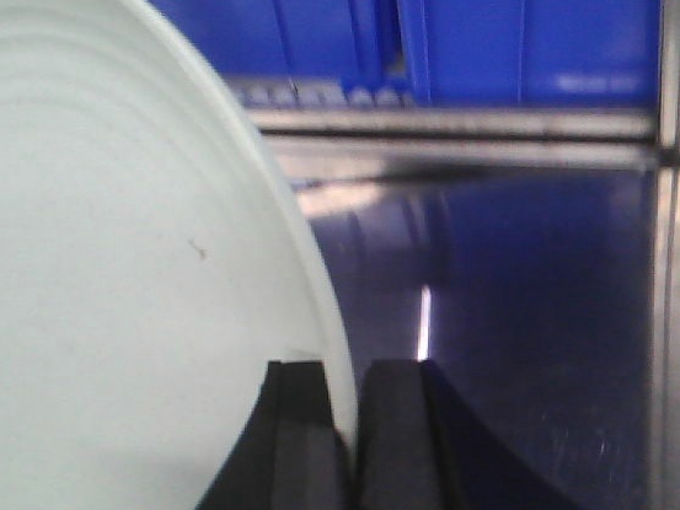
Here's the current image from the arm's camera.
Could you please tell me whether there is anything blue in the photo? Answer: Yes, there are blue objects in the background.
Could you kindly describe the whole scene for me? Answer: A pale, rounded object with a small dark mark fills much of the left side, and dark gripper fingers reach in from the bottom. Behind them is a dark blue, shiny surface with a metal rail across it and a metal post on the right. Bright blue containers sit along the top, and the background looks blurry.
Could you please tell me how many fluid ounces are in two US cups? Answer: 16 fluid ounces
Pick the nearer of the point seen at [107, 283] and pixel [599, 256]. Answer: point seen at [107, 283]
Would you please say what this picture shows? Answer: It shows a large pale, smooth object with a curved edge close to the camera, with dark gripper fingers at the bottom and blue containers on a metal rack behind.
